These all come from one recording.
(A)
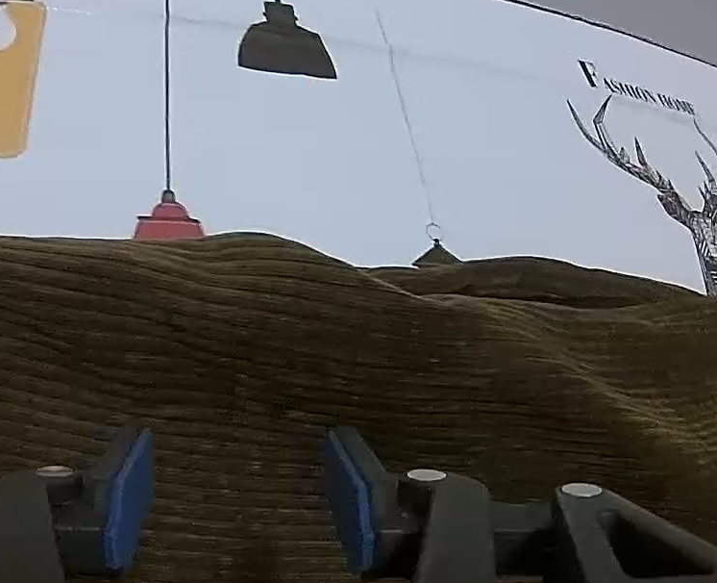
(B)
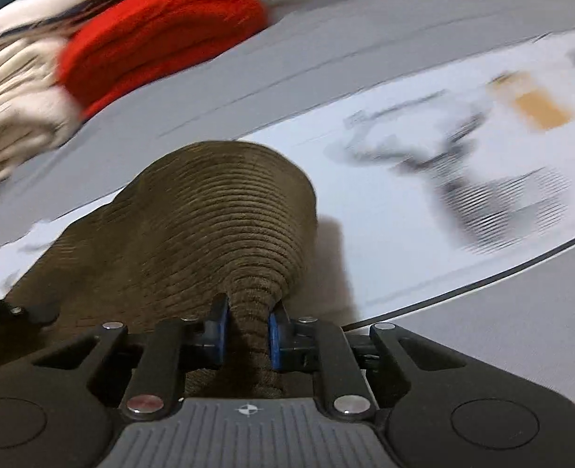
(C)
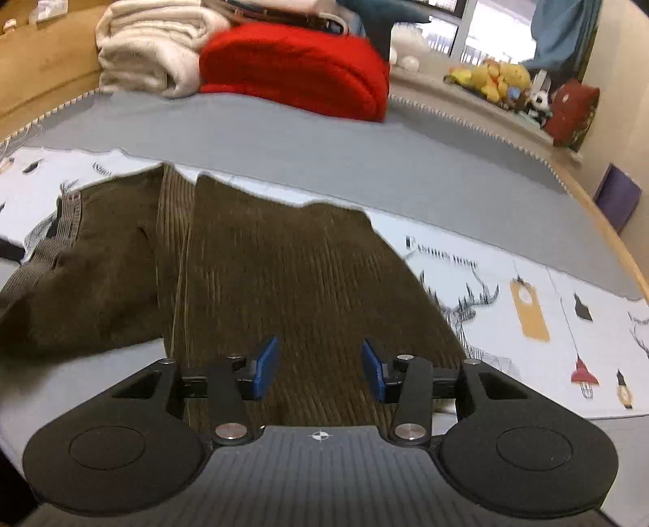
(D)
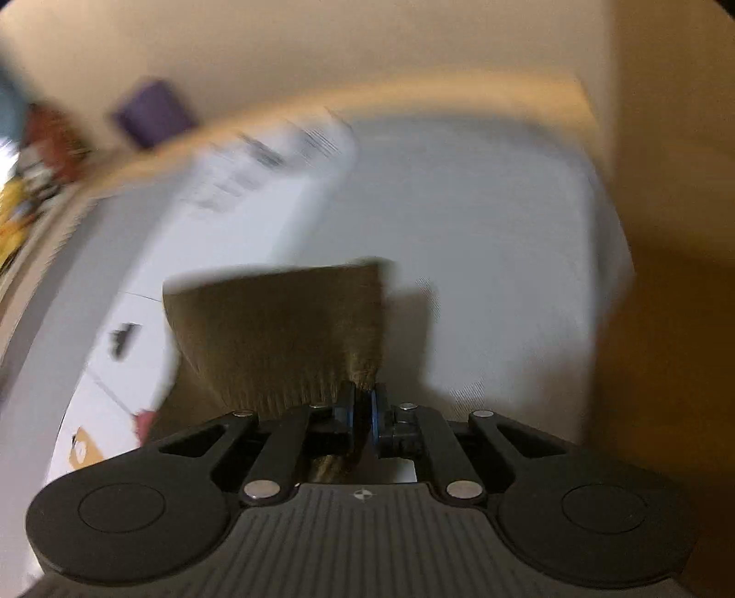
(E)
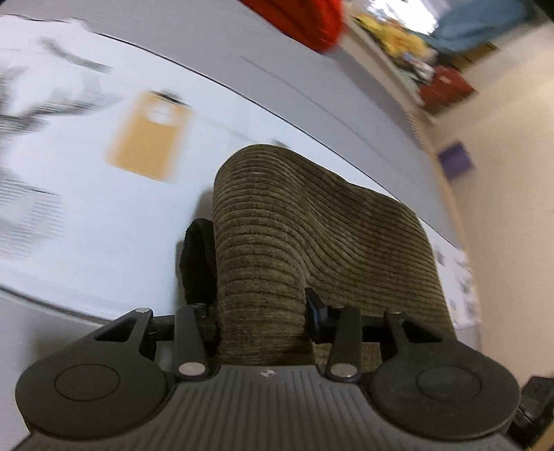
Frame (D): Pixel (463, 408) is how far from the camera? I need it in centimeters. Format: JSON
{"result_cm": 19.5}
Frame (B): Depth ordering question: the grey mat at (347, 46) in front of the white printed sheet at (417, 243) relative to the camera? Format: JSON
{"result": false}
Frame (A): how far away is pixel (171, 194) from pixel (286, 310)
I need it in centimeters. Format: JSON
{"result_cm": 9.9}
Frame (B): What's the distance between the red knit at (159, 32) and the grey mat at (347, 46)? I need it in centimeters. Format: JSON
{"result_cm": 51.2}
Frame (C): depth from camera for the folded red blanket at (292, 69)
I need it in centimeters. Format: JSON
{"result_cm": 70.3}
